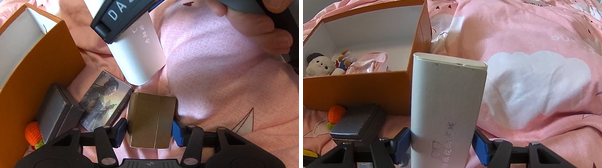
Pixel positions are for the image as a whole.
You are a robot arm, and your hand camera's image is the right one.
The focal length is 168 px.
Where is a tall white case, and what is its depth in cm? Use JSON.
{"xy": [447, 102], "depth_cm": 10.8}
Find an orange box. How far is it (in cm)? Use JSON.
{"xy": [355, 85], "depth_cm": 21.9}
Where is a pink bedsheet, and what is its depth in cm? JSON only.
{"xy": [534, 31], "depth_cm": 22.9}
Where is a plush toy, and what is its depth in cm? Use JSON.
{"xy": [319, 67], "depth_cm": 29.4}
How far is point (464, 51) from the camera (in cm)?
28.3
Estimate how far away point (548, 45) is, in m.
0.19
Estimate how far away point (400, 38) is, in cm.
40.4
